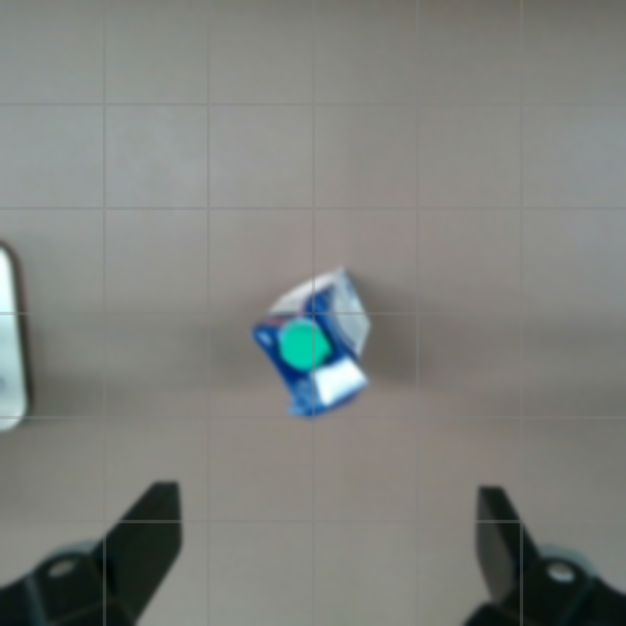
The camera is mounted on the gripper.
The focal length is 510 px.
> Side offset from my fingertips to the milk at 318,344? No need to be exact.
I need to move sideways to line up with the milk at 318,344, and the move is 0.02 meters to the left.
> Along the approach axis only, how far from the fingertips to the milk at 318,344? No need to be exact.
To be level with the milk at 318,344, the gripper must still advance 0.22 meters.
